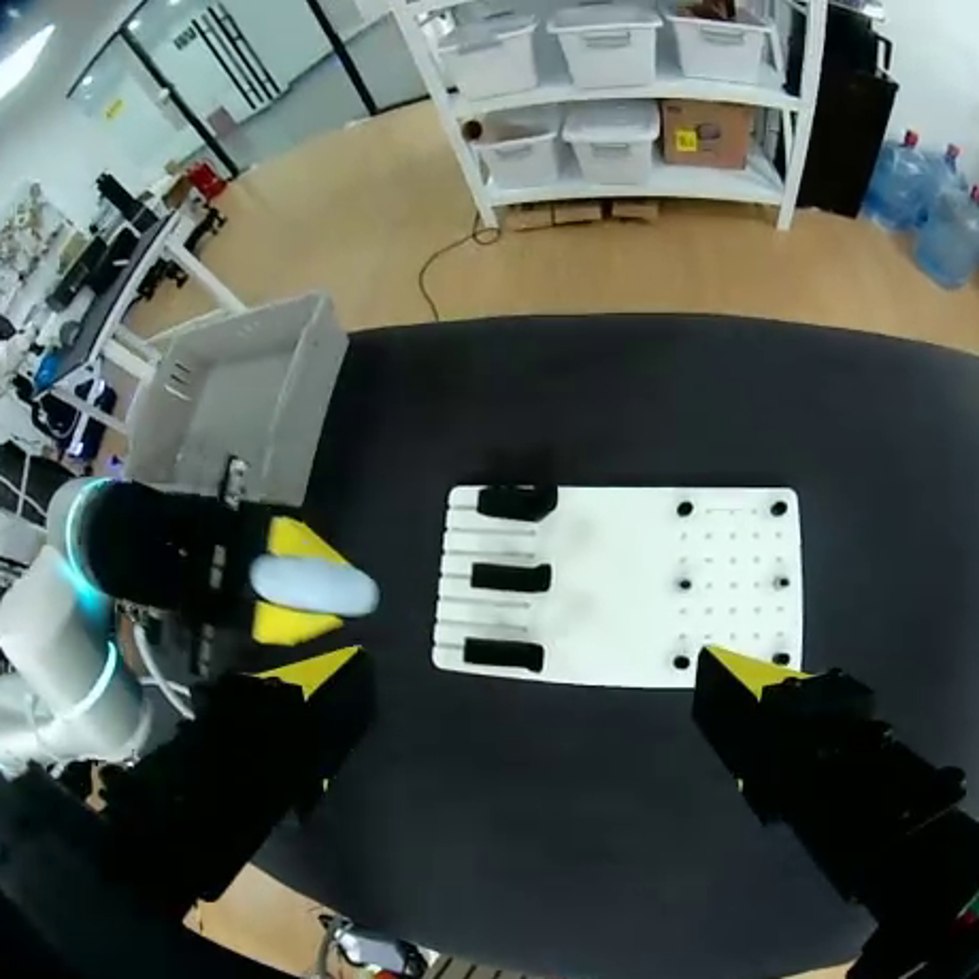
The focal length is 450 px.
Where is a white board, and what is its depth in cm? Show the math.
Location: (656, 584)
Endpoints: (617, 488), (617, 686)
Apparent span = 686 - 488 = 198 px
Actual span ≈ 15.7 cm
Depth = focal length × actual span / apparent span = 450 × 15.7 / 198 = 35.7 cm
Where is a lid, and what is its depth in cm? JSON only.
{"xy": [609, 118], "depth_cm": 111.3}
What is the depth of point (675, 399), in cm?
38.7
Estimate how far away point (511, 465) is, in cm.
39.6
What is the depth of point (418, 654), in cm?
35.8
